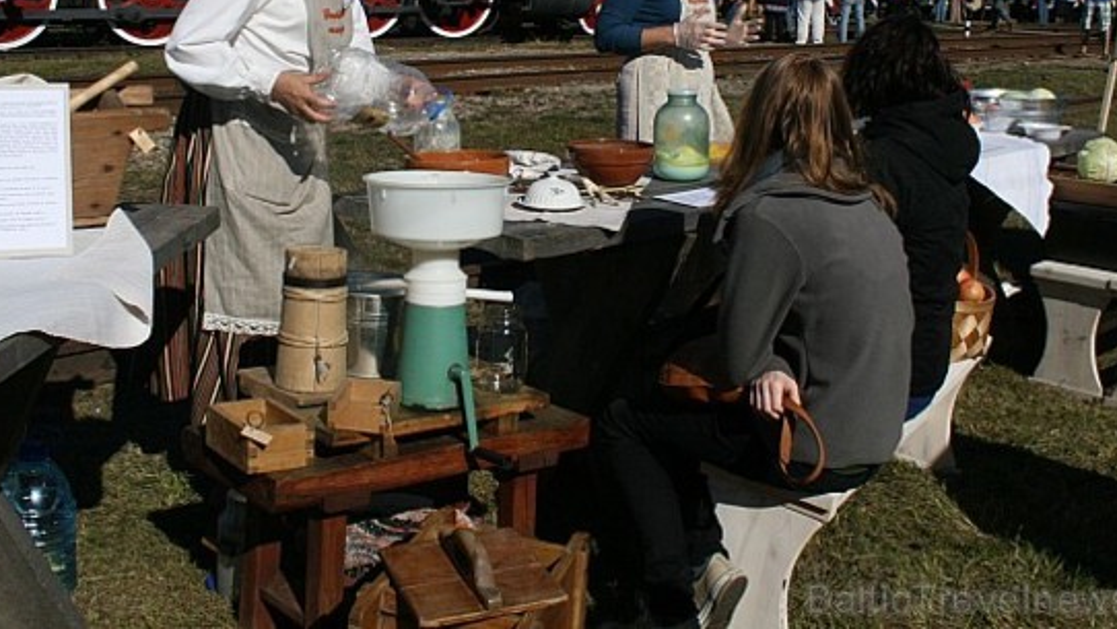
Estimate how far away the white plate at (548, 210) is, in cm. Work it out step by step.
Edges: (512, 202), (582, 209)
Actual size: about 19.7 cm
Size in the image = sqrt((582 - 512)^2 + (209 - 202)^2) = 70 px
Focal length: about 1360 px
Distance from the camera = focal length * actual size / size in the image = 1360 * 19.7 / 70 = 382.7 cm
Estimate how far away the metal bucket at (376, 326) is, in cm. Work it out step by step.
Edges: (376, 272), (371, 378)
Actual size: about 24.9 cm
Size in the image = sqrt((376 - 371)^2 + (378 - 272)^2) = 106 px
Distance from the camera = focal length * actual size / size in the image = 1360 * 24.9 / 106 = 319.5 cm
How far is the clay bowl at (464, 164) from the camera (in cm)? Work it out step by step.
Edges: (408, 155), (510, 164)
Actual size: about 28.6 cm
Size in the image = sqrt((510 - 408)^2 + (164 - 155)^2) = 102 px
Distance from the camera = focal length * actual size / size in the image = 1360 * 28.6 / 102 = 381.3 cm
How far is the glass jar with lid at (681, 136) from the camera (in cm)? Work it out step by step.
Edges: (682, 89), (682, 183)
Actual size: about 29.6 cm
Size in the image = 183 - 89 = 94 px
Distance from the camera = focal length * actual size / size in the image = 1360 * 29.6 / 94 = 428.3 cm
